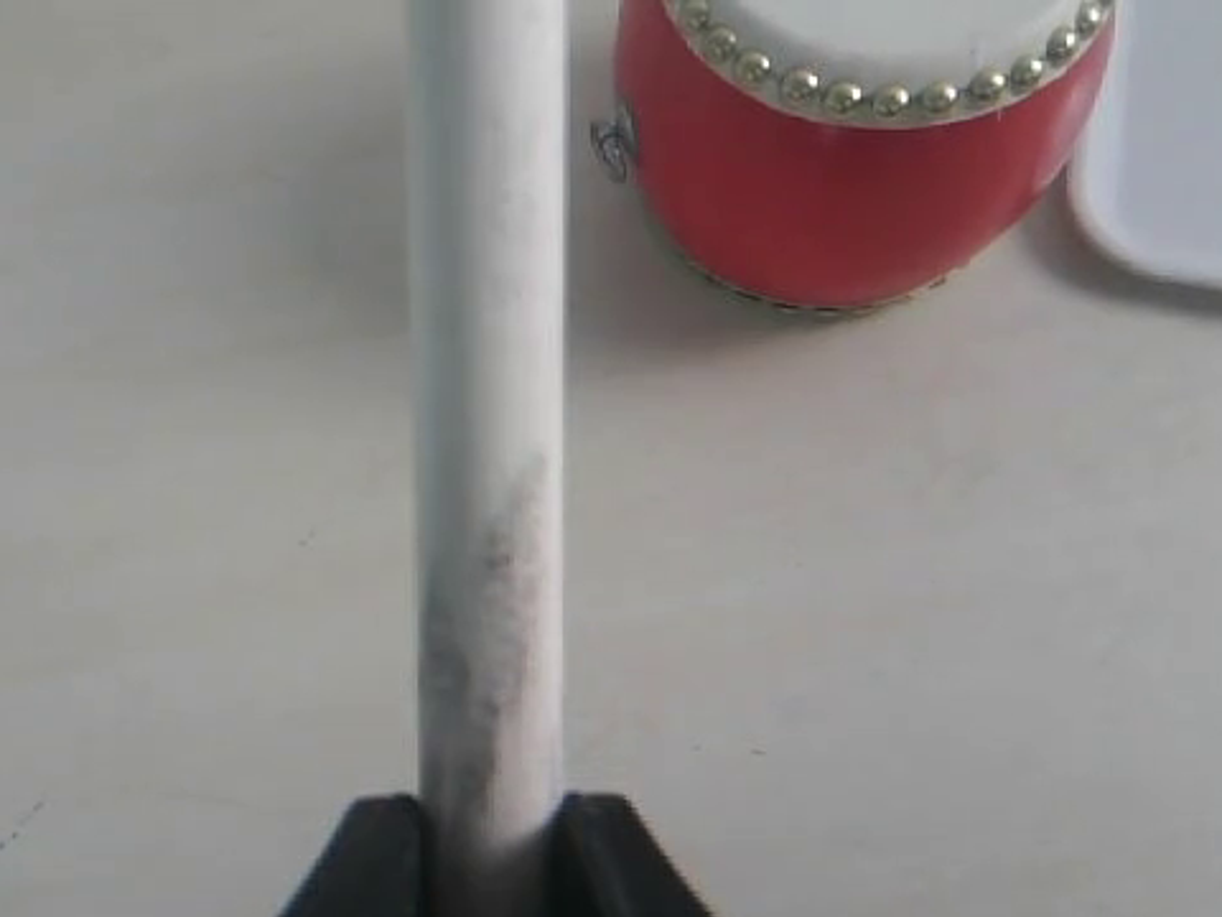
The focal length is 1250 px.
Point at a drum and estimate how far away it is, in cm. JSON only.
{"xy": [851, 177], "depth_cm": 33.1}
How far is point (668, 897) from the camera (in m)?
0.095
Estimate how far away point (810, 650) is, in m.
0.363
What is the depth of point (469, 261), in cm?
10.0
